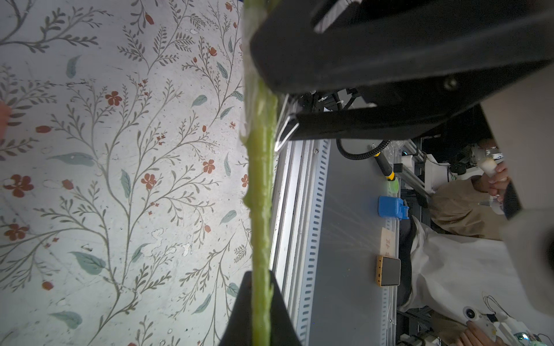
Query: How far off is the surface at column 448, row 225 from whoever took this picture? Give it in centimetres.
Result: approx. 86.4 cm
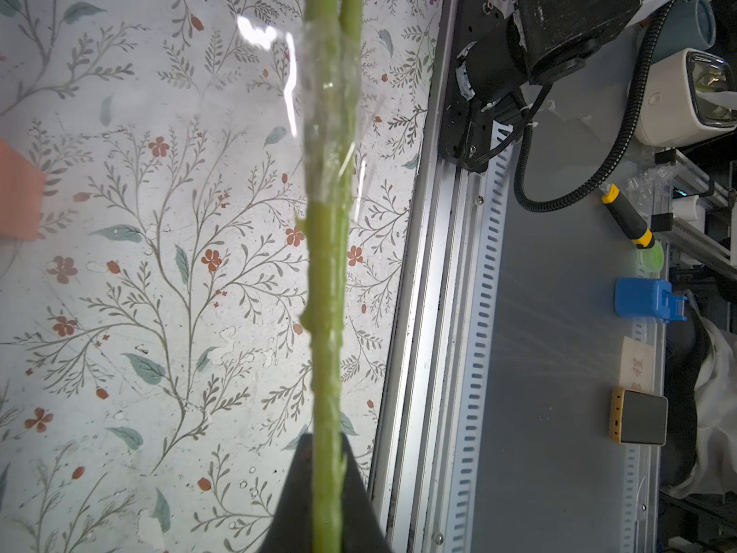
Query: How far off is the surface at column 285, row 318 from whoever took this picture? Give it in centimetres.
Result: approx. 26.2 cm
